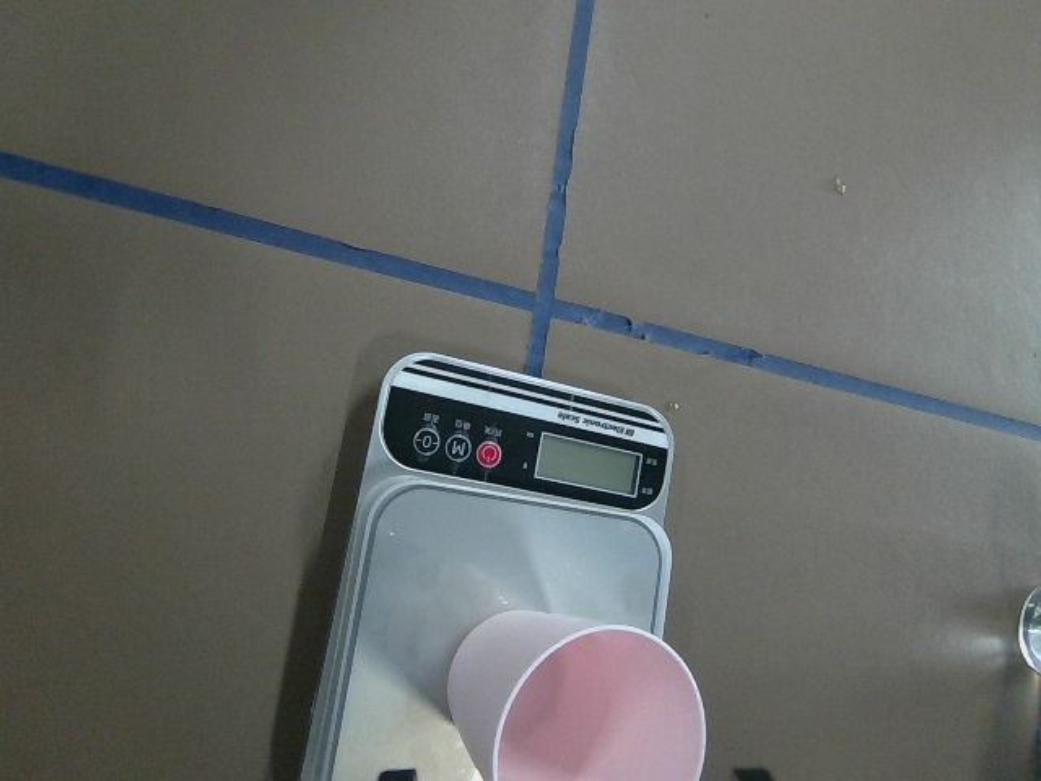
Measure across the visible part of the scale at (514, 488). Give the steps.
Physical size: about 14.5 cm
Opposite edges: (347, 562), (662, 629)
Size in the image = sqrt((662 - 347)^2 + (629 - 562)^2) = 322 px
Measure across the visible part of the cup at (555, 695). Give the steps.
Physical size: about 9.5 cm
Opposite edges: (448, 695), (698, 695)
Size in the image = 698 - 448 = 250 px
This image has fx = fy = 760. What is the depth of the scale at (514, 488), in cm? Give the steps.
Distance from the camera = focal length * physical size / size in the image = 760 * 14.5 / 322 = 34.2 cm
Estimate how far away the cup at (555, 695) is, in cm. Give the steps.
Distance from the camera = focal length * physical size / size in the image = 760 * 9.5 / 250 = 28.9 cm
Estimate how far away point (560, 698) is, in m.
0.306
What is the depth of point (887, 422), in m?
0.455
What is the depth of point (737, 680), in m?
0.401
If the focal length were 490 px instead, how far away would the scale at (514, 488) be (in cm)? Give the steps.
Distance from the camera = focal length * physical size / size in the image = 490 * 14.5 / 322 = 22.1 cm
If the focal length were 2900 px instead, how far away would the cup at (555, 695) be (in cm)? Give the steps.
Distance from the camera = focal length * physical size / size in the image = 2900 * 9.5 / 250 = 110.2 cm
